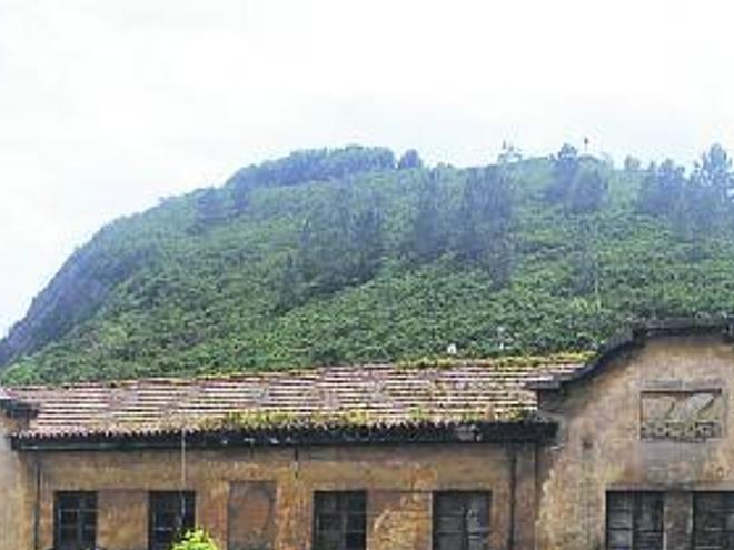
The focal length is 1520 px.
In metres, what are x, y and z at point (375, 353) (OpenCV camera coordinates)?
(0.41, 3.92, 75.46)

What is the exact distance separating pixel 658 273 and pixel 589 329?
7.08 m

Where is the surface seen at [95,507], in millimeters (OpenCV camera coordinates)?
(-4987, 4264, 27785)

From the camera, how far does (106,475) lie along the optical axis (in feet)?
90.4

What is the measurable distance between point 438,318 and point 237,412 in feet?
168

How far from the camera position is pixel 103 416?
28.5m

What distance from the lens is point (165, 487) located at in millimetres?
26921

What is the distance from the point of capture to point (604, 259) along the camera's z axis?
77.1 metres

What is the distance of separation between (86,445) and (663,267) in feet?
164

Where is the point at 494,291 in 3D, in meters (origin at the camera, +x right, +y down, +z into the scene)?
(6.46, 0.85, 77.26)

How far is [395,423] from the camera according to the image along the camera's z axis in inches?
960

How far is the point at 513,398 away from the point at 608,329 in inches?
1759

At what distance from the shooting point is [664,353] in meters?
22.3

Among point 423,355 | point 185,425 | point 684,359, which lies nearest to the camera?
point 684,359

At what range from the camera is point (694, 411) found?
871 inches

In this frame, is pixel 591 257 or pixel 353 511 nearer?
pixel 353 511

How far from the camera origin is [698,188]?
78.9 m

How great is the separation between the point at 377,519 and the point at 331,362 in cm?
5149

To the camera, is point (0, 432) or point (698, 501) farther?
point (0, 432)

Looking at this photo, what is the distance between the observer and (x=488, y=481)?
78.3 ft

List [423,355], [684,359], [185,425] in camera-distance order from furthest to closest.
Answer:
[423,355], [185,425], [684,359]

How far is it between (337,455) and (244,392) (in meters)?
3.16

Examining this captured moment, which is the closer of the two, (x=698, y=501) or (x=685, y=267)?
(x=698, y=501)
